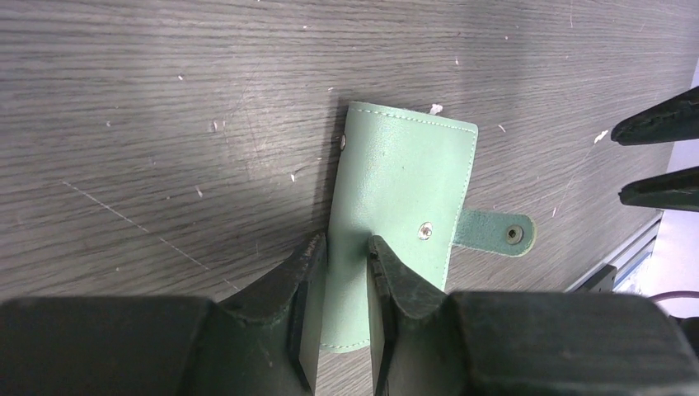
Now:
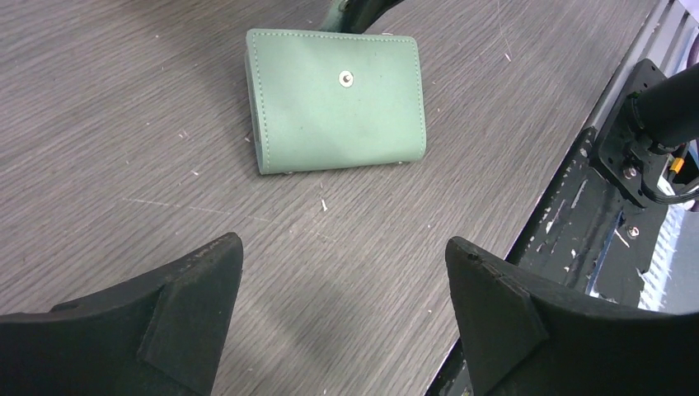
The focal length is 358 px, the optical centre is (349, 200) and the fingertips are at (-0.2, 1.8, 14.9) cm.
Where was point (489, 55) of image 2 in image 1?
[545, 202]
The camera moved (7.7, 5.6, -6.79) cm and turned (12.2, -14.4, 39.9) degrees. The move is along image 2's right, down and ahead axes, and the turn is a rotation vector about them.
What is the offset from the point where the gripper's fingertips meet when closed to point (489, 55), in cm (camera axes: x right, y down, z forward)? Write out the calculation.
In image 1: (545, 202)
Lens distortion: small
Corrected for the turn = (545, 202) rotated by (-12.2, 14.4, -39.9) degrees = (642, 98)
Shift in x = 642 - 489 = 153 px
Pixels from centre = 642 - 349 = 293 px
Depth = (focal length · move right - pixels from centre · move ahead) / shift = (358 · 7.7 - 293 · (-6.79)) / 153 = (2756.6 - (-1989.47)) / 153 = 4746.07 / 153 = 31.0 cm
Right of the camera ≈ 12.3 cm
Down from the camera ≈ -12.7 cm
From the fingertips = (right, down, depth) - fingertips = (12.3, -12.7, 31.0) - (-0.2, 1.8, 14.9) = (12.5, -14.5, 16.1) cm
Would the fingertips close on that exact spot? no
